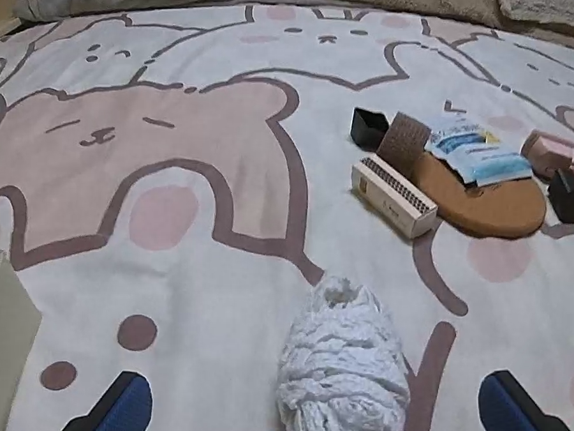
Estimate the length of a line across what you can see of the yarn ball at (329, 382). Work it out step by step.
Physical size: about 4.5 cm
Edge pixels: (277, 378), (409, 390)
Apparent size = sqrt((409 - 277)^2 + (390 - 378)^2) = 133 px
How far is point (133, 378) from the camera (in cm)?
9.8
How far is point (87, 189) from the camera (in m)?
0.237
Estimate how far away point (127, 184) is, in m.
0.244
